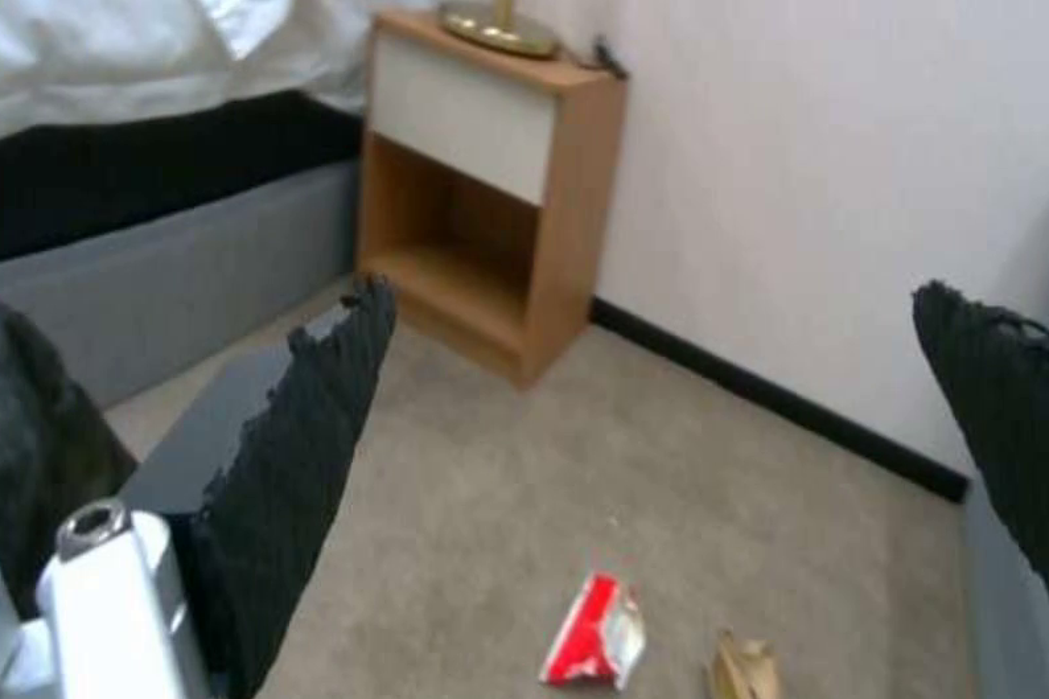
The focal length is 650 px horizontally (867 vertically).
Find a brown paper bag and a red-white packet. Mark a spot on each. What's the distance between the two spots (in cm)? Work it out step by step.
Brown paper bag: at (744, 675), depth ≈ 77.3 cm
Red-white packet: at (592, 632), depth ≈ 81.1 cm
Offset in the image plane ≈ 18.6 cm
Depth offset = 81.1 − 77.3 = 3.8 cm
Total distance = √(offset in the image plane² + depth offset²) = √(18.6² + 3.8²) = 19.0 cm
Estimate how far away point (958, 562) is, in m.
1.130
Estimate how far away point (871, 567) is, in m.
1.071
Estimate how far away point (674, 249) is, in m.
1.389
